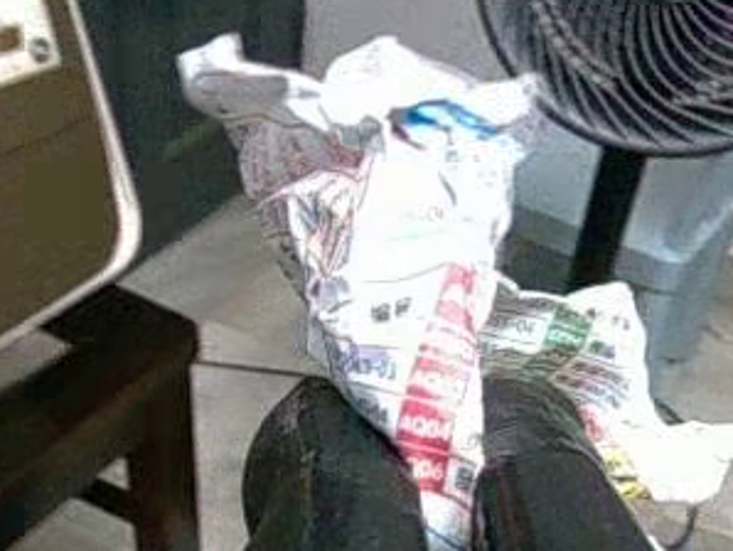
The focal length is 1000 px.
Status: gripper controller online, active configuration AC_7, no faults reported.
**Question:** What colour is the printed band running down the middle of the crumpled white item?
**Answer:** Red

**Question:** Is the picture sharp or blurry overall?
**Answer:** Somewhat blurry

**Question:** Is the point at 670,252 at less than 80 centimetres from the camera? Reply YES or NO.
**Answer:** NO

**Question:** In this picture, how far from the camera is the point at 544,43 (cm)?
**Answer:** 66.3 centimetres

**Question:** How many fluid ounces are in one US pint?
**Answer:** There are 16 US fluid ounces in one US pint.

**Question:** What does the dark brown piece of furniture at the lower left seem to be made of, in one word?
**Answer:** Wood

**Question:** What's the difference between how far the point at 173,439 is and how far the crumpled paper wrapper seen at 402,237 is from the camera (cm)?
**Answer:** 60.7 centimetres

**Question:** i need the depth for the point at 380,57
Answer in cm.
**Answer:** 10.3 centimetres

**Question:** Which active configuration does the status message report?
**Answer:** AC_7

